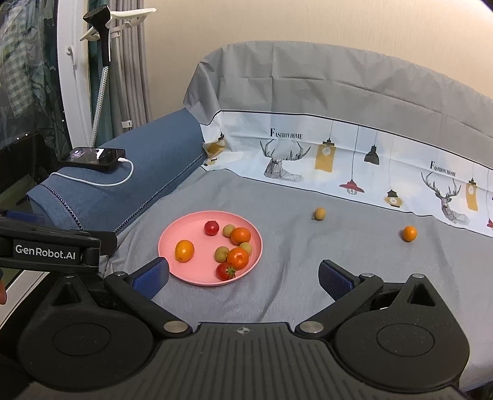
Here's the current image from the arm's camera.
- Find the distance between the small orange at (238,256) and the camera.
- 38.8 centimetres
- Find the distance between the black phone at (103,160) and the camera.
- 39.6 centimetres
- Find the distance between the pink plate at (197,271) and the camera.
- 39.0 centimetres
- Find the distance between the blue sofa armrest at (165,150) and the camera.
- 55.8 centimetres
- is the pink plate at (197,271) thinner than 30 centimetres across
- Yes
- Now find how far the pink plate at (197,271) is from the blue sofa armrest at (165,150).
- 33.1 centimetres
